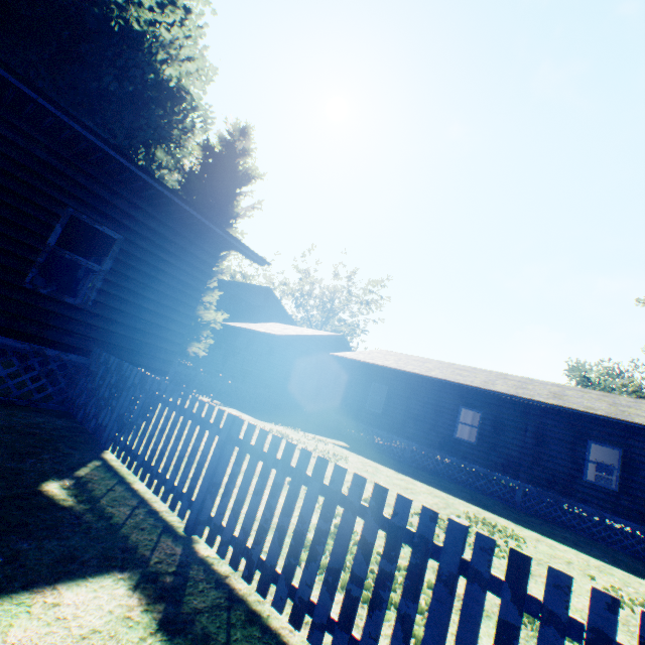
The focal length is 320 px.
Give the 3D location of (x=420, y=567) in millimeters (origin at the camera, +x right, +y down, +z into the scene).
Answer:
(670, 1673, 2199)

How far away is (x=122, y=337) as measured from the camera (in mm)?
6789

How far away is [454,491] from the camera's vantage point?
41.4ft

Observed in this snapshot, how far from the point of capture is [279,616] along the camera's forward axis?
2.67 m

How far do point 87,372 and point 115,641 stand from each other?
17.7ft

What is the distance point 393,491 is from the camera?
29.3ft

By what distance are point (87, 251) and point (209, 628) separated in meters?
14.2

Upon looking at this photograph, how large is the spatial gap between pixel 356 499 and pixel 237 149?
71.5 feet

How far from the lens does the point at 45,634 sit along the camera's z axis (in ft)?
6.20

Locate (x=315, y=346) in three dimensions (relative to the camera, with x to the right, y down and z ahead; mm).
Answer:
(-473, 1710, 23281)

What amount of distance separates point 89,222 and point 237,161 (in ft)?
52.0

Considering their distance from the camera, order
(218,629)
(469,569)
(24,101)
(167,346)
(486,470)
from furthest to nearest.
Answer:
(486,470) > (167,346) > (24,101) > (218,629) > (469,569)

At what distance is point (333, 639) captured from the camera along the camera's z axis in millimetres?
2328

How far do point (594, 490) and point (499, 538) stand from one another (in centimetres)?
818

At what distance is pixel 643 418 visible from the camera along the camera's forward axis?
12.3m

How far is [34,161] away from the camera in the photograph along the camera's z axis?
17.7 feet

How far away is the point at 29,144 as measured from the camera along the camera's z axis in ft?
17.5

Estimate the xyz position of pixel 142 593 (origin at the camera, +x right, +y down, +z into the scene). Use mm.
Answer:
(-1357, 2042, 2434)

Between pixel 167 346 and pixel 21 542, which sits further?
pixel 167 346

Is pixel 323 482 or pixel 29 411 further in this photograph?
pixel 29 411

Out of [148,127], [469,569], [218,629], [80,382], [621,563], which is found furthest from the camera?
[148,127]

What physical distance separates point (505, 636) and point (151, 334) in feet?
24.4

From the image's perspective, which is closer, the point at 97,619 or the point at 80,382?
the point at 97,619
